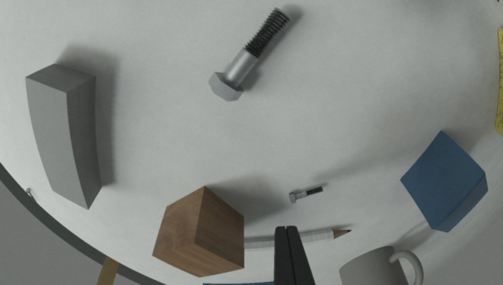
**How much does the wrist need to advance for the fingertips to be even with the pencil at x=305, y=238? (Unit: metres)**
0.024

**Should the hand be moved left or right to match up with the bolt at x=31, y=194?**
left

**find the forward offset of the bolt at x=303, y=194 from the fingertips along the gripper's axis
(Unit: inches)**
0.9

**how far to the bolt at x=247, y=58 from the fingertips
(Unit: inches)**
3.2

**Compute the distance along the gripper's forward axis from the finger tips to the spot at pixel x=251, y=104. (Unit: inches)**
1.0

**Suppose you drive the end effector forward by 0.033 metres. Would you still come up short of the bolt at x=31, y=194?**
no

